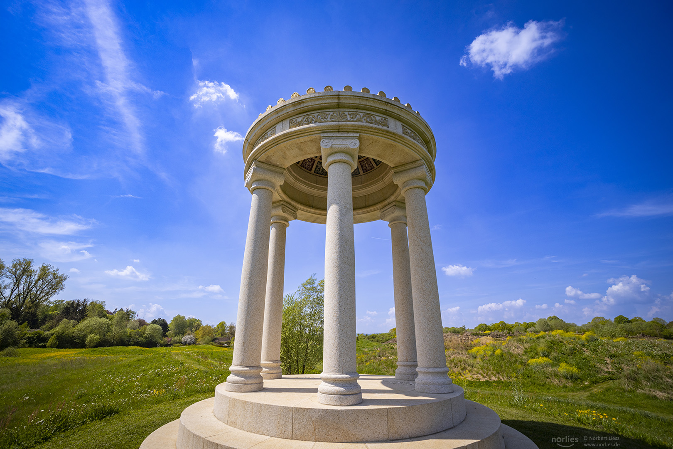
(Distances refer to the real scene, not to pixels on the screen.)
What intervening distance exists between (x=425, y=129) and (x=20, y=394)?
47344mm

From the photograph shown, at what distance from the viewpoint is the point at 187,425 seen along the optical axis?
491 inches

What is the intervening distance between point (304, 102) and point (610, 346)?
61.3 meters

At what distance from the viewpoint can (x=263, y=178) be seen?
18203mm

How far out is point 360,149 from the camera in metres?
17.7

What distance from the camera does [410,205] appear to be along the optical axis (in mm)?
18016

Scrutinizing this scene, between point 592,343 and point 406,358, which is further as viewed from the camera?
point 592,343

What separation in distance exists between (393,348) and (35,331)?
84.9 metres

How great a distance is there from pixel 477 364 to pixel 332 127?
48.8 m

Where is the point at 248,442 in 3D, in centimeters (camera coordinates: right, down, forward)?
(-346, 854, 1018)

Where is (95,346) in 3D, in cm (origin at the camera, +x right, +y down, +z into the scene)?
(-6407, 3234, 6912)

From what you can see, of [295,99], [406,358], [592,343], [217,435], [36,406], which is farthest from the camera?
[592,343]

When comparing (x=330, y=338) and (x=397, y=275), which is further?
(x=397, y=275)

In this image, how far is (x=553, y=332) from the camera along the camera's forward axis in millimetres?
61219

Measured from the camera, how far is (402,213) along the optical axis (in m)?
23.6

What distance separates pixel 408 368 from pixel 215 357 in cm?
5788

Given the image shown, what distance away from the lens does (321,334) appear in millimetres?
38562

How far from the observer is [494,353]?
47438mm

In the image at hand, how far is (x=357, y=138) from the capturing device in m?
16.3

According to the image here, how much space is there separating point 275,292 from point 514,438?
58.7 feet

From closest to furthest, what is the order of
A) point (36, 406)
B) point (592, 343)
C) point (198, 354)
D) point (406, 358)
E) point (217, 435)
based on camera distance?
point (217, 435)
point (406, 358)
point (36, 406)
point (592, 343)
point (198, 354)

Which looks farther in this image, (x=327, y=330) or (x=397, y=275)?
(x=397, y=275)

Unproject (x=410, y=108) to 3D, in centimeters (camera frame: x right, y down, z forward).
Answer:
(526, -821, 1842)
